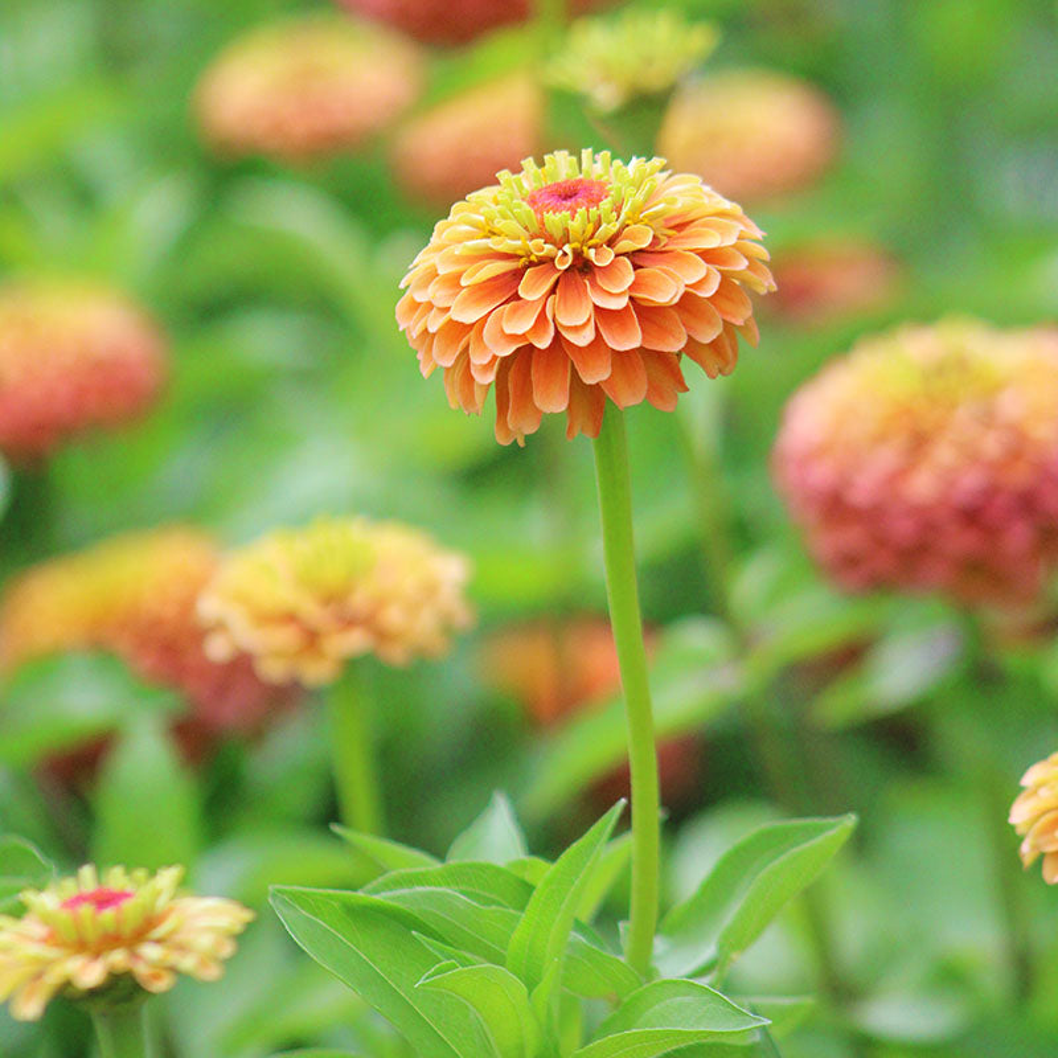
Input: check: width of the zinnia flower at (582,291) < 3 centimetres? True or false?
Output: false
Input: If you measured the longest edge of the pink flower center disc at (568,196) and of the green stem at (631,676), which would be greater?
Output: the green stem
Input: Estimate the real-world distance between the blurred green leaf at (746,893) and the pink flower center disc at (568,196). Measure in centimeters.
Output: 13.0 centimetres
